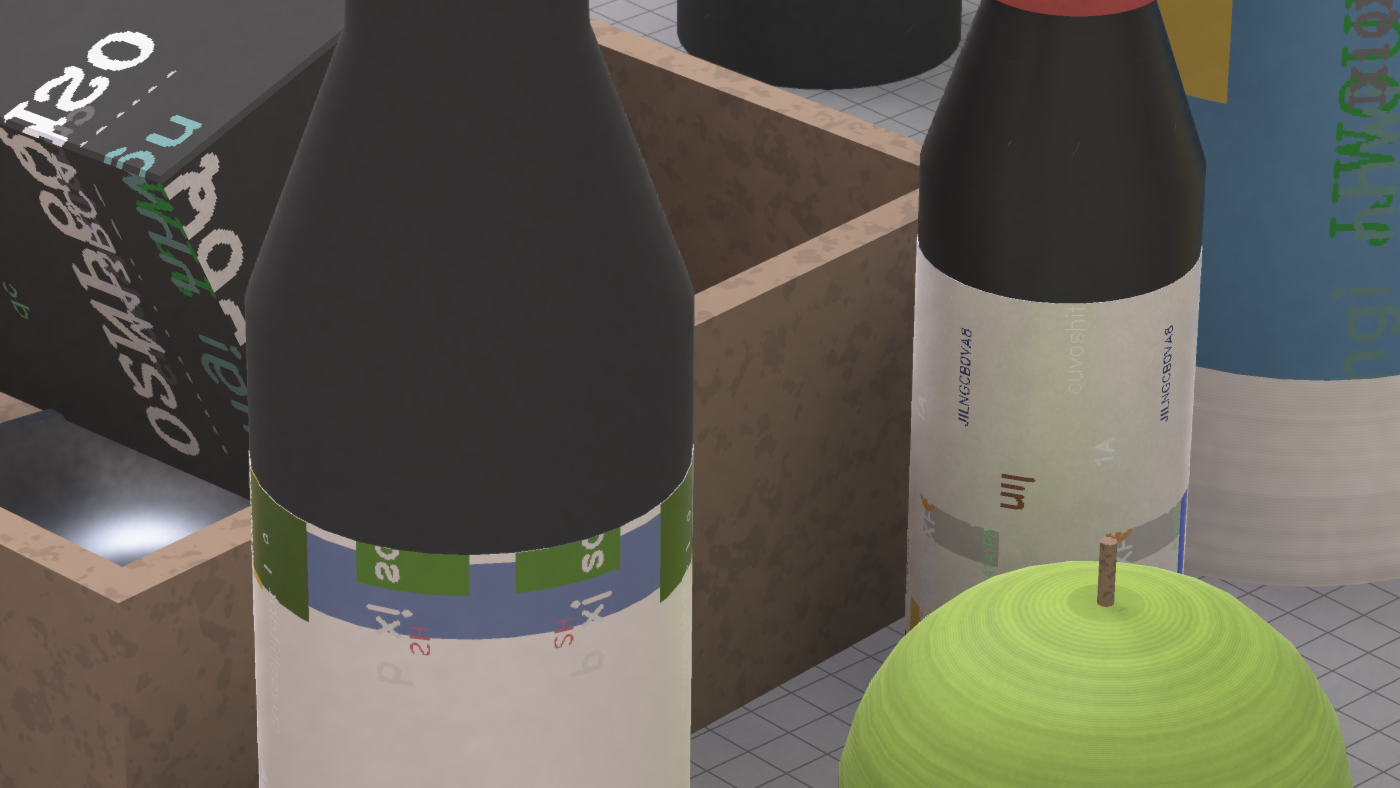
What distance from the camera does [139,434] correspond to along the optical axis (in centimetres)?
91.6

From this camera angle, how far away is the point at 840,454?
2.971ft

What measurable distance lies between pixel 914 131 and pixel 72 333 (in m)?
0.26

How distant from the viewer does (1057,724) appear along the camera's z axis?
2.554ft

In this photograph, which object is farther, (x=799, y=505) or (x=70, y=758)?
(x=799, y=505)

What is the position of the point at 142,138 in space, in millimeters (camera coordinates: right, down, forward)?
(-87, -40, 853)

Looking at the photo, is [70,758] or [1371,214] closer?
[70,758]

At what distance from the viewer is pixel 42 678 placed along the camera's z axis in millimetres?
803

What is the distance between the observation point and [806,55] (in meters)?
1.13

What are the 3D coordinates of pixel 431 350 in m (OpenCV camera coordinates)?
(-0.034, -0.006, 0.704)

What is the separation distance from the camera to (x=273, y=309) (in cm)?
71.7

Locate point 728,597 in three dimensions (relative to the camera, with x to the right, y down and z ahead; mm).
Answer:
(5, 33, 895)

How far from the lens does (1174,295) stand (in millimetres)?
857

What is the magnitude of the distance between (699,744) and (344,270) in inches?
8.19

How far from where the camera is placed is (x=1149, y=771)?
776mm

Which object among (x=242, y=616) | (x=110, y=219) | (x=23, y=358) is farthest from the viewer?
(x=23, y=358)

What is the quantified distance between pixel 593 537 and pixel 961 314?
151 millimetres

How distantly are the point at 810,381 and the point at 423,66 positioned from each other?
20.4 cm

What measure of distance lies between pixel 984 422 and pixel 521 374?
0.562 ft

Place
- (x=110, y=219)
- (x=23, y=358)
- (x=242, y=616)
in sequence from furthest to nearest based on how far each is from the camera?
(x=23, y=358) > (x=110, y=219) > (x=242, y=616)

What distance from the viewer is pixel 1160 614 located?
0.79 m

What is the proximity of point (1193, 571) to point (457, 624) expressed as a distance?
257 mm
